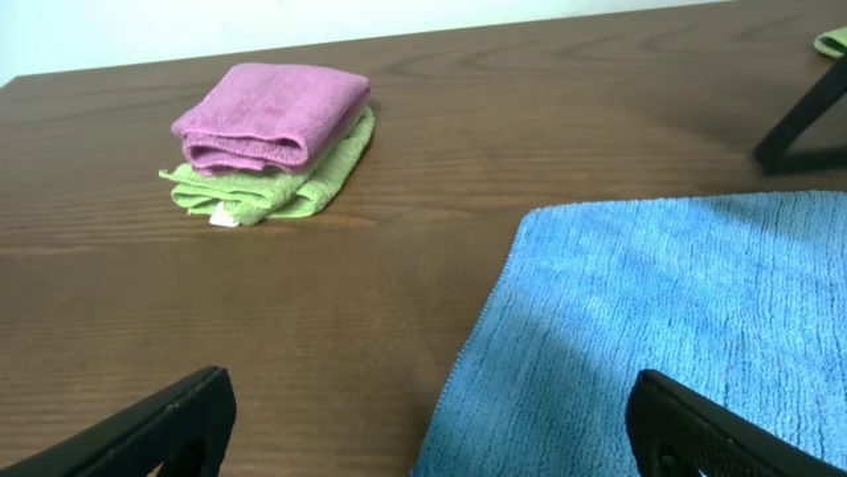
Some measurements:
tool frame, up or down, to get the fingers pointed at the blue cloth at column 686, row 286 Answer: down
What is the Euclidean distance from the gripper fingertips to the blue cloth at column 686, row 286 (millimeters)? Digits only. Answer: 225
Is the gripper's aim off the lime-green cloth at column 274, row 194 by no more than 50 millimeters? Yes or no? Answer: No
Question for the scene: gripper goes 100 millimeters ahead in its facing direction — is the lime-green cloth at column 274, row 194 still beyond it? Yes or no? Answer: Yes
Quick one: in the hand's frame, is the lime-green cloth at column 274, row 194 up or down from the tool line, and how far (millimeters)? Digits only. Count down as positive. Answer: 34
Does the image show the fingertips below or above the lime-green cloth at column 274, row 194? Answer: Below
